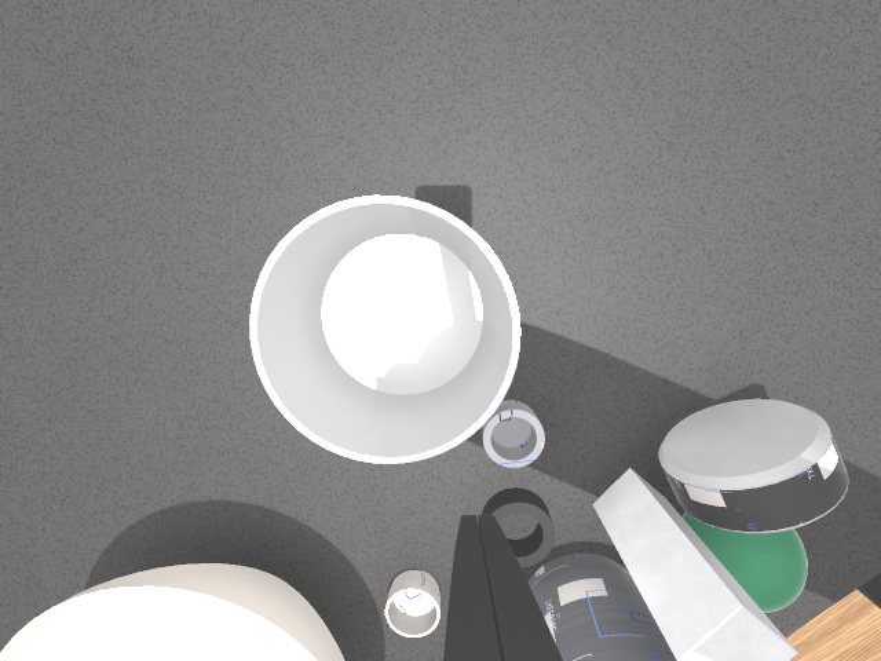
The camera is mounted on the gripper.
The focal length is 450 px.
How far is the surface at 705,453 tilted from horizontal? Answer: About 90°
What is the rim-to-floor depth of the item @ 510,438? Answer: About 0.02 m
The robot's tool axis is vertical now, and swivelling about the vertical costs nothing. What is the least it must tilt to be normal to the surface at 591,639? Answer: About 85°
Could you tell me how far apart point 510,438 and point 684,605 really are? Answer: About 0.13 m
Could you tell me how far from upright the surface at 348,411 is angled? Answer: About 9°
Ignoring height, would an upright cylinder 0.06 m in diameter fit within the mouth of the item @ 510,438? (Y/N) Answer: N
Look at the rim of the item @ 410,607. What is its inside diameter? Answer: About 0.03 m
